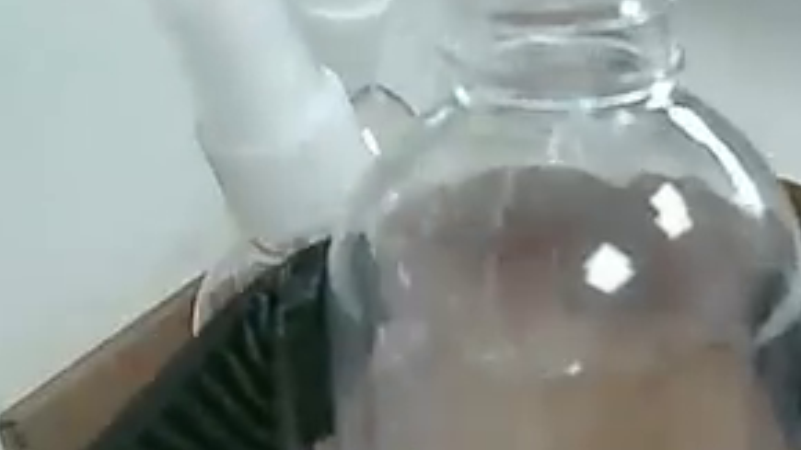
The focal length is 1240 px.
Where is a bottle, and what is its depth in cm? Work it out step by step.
Position in the image: (567, 269)
Edge pixels: (335, 345), (763, 345)
Size in pixels = 763 − 335 = 428 px
Actual size ≈ 4.1 cm
Distance = focal length × actual size ÷ size in pixels = 1240 × 4.1 ÷ 428 = 11.9 cm
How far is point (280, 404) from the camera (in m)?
0.11
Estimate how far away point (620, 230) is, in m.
0.11
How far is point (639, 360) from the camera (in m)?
0.11
